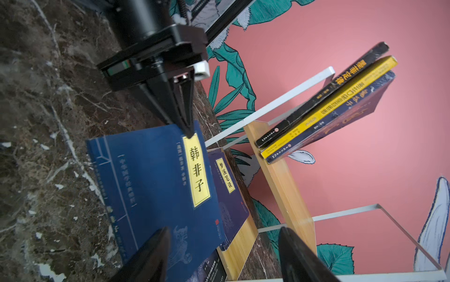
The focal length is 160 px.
If the black book near (380, 48)'s image x-coordinate (increasing rightward) were mistakenly reported using the navy book near (153, 168)'s, would the value be too large or too small?
A) too large
B) too small
B)
If someone at the camera is told to take the rightmost of the two, which do they pick, the navy book near (153, 168) or the black book near (380, 48)?
A) the navy book
B) the black book
B)
